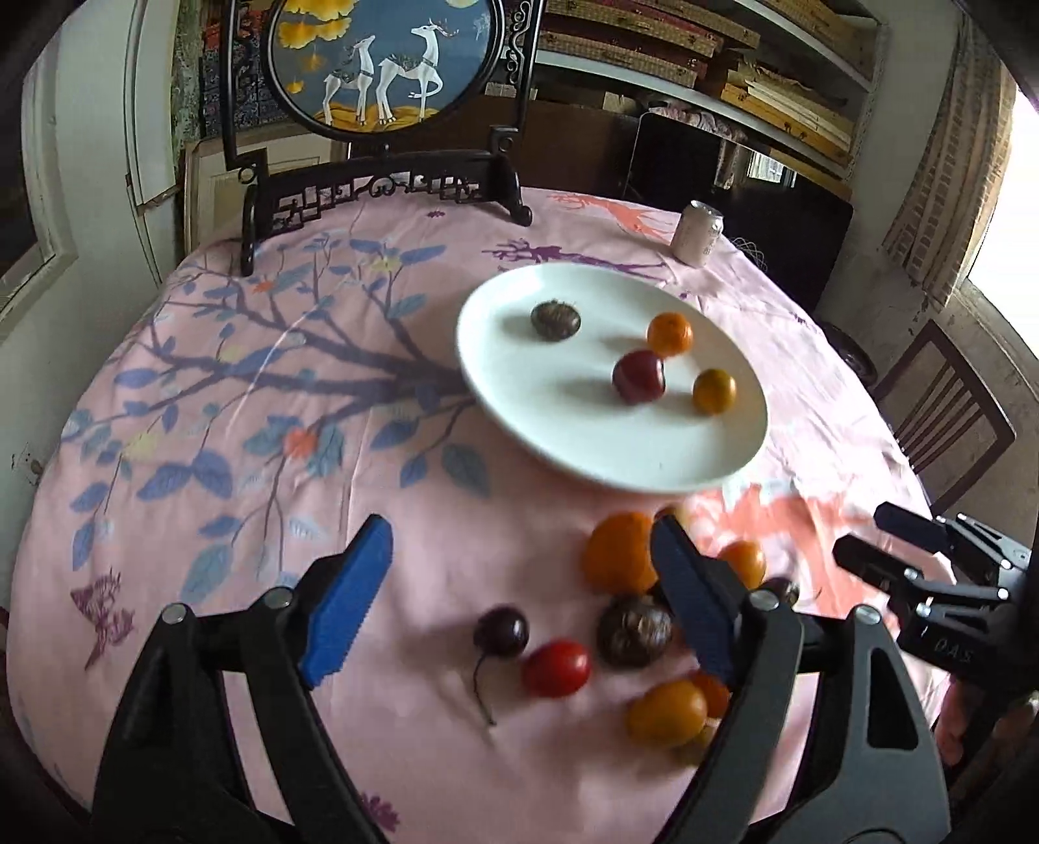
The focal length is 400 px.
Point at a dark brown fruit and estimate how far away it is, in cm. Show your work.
Pixel: (556, 320)
Opposite edges: (533, 327), (579, 313)
Apparent size = √((579 − 533)² + (327 − 313)²) = 48 px
Physical size ≈ 4.0 cm
Depth = focal length × physical size / apparent size = 400 × 4.0 / 48 = 33.3 cm
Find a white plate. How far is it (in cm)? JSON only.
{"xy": [552, 422], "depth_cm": 26.8}
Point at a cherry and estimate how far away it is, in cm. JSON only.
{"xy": [500, 630], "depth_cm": 15.7}
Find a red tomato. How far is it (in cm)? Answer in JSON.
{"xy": [557, 667], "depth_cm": 15.0}
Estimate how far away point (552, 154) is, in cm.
102.1
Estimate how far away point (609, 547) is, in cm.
18.8
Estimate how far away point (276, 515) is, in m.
0.195
